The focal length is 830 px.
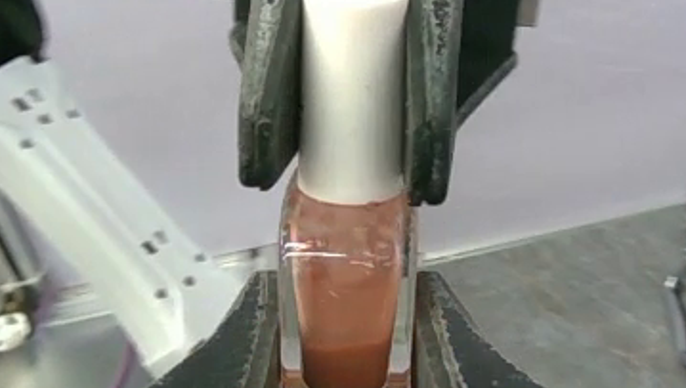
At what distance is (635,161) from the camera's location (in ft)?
2.646

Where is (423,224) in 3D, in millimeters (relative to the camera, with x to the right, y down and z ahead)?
(82, 31, 838)

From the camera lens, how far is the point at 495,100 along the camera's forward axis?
0.770 m

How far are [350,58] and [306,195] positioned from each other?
0.022 metres

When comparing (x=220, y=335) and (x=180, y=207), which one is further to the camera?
(x=180, y=207)

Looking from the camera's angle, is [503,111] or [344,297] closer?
[344,297]

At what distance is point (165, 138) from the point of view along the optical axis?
77.4 cm

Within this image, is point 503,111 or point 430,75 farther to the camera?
point 503,111

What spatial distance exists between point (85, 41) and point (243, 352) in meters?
0.671

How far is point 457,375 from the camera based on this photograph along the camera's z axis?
0.316ft

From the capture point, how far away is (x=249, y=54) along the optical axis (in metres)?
0.117

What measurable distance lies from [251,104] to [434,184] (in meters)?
0.027

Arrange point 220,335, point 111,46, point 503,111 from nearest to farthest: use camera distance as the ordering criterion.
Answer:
point 220,335, point 111,46, point 503,111

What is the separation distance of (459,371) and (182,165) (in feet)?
2.336

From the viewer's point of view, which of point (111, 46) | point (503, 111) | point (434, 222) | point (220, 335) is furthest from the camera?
point (434, 222)

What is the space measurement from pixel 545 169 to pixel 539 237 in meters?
0.092

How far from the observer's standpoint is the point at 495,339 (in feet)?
2.123

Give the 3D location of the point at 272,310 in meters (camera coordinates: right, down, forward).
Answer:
(-0.010, 0.017, 0.123)

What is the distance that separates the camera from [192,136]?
2.537 ft

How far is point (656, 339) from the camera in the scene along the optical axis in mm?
607

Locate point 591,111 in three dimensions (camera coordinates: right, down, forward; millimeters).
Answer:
(236, -78, 777)

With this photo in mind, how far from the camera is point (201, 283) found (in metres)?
0.477

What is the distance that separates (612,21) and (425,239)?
0.279 meters
